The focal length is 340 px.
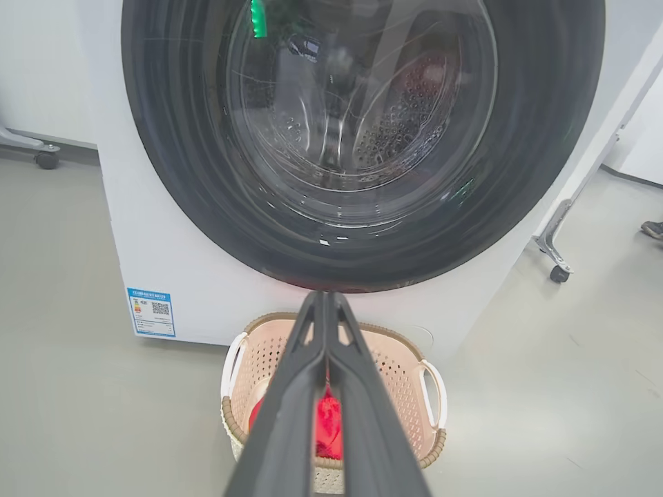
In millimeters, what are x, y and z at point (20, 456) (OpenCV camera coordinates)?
(-401, 268, 390)

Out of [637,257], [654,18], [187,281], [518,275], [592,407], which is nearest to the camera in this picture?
[654,18]

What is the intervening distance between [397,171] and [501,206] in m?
0.14

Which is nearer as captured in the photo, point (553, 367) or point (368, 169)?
point (368, 169)

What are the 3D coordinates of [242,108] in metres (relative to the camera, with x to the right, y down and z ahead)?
(-0.108, -0.170, 0.412)

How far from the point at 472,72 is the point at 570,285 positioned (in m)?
1.08

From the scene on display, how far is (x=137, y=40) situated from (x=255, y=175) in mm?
184

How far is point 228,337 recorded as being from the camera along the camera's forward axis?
60.1 cm

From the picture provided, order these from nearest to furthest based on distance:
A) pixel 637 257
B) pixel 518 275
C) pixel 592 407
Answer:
pixel 592 407 < pixel 518 275 < pixel 637 257

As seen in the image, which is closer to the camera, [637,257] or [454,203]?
[454,203]

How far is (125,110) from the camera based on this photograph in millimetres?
382

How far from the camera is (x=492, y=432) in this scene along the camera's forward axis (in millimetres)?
605

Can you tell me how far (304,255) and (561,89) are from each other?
343 millimetres

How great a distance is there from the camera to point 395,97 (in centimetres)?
41.9

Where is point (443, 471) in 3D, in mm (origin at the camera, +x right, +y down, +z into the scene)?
(181, 359, 522)

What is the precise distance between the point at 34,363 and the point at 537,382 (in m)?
0.97

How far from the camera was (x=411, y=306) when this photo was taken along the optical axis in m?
0.57

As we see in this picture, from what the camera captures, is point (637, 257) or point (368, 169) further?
point (637, 257)

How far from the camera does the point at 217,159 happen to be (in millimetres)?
401

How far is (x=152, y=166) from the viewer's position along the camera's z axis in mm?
422

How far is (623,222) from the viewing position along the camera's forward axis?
197.6 centimetres

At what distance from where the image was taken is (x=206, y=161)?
0.40 meters

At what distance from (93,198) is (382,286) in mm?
865
